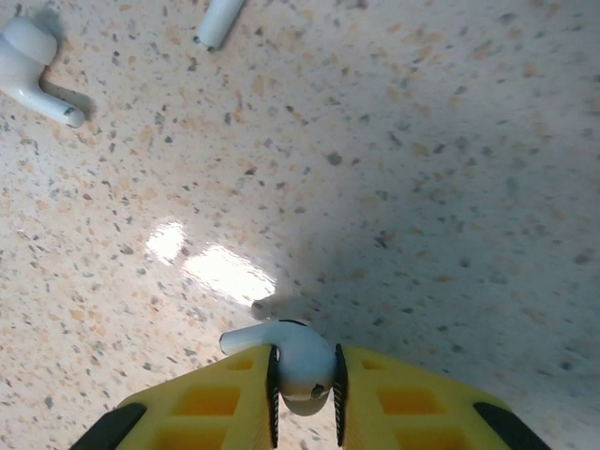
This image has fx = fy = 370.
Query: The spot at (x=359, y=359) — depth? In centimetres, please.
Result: Its depth is about 8.0 cm.
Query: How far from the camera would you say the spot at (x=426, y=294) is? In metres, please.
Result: Roughly 0.094 m.
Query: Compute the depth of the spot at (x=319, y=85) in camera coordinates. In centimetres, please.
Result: Approximately 9.1 cm.
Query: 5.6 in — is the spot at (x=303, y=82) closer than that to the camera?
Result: yes
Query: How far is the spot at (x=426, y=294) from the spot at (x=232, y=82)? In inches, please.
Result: It comes to 2.9 in.
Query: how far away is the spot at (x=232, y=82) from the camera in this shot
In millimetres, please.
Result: Around 96 mm.
